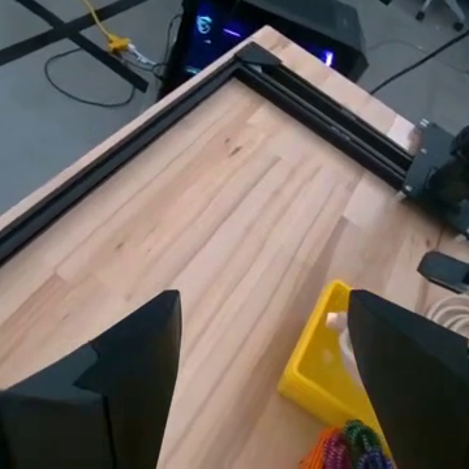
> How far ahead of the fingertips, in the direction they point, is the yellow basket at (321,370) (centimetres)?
about 25.7 centimetres
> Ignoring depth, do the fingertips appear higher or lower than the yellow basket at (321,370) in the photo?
higher
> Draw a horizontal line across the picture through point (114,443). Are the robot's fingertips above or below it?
above
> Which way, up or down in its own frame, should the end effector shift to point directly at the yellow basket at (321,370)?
down
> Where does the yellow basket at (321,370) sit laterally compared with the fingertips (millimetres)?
80 millimetres to the right
